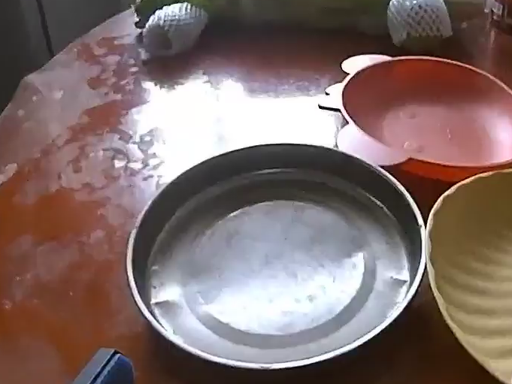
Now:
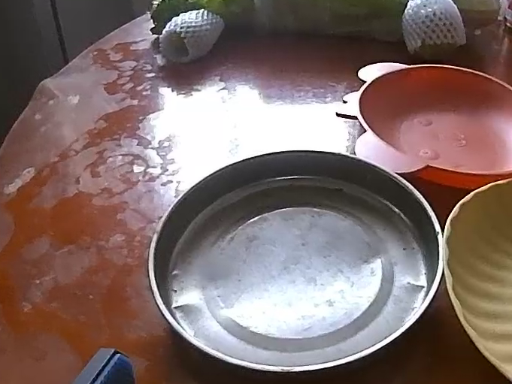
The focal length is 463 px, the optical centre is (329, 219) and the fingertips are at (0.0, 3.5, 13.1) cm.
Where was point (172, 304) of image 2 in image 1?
[151, 301]
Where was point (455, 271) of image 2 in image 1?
[438, 265]
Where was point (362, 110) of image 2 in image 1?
[344, 102]
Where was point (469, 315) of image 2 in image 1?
[453, 310]
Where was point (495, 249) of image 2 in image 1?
[481, 243]
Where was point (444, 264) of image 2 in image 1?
[427, 258]
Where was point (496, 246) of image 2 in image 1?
[481, 239]
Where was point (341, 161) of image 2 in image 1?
[323, 154]
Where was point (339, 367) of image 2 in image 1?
[320, 364]
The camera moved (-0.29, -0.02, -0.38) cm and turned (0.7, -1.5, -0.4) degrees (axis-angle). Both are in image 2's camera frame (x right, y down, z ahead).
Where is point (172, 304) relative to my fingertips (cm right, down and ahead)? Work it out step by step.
Match in image 1: (151, 301)
Lens distortion: too large to triangulate
Estimated depth ≈ 20.6 cm
Right of the camera ≈ -7.4 cm
Down from the camera ≈ 4.0 cm
From the fingertips = (right, down, depth) - fingertips = (-7.4, 4.0, 20.6) - (0.0, 3.5, 13.1) = (-7.4, 0.5, 7.5) cm
Between the fingers? no
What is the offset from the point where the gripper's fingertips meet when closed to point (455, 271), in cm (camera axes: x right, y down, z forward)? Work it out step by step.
Match in image 1: (438, 265)
Lens distortion: small
With the camera's turn undone = (438, 265) rotated by (-0.7, 1.5, 0.4) degrees = (451, 272)
Shift in x = 451 - 455 = -4 px, too small to triangulate
Estimated depth ≈ 20.0 cm
Right of the camera ≈ 5.6 cm
Down from the camera ≈ 2.3 cm
From the fingertips = (right, down, depth) - fingertips = (5.6, 2.3, 20.0) - (0.0, 3.5, 13.1) = (5.6, -1.2, 6.9) cm
Between the fingers? no
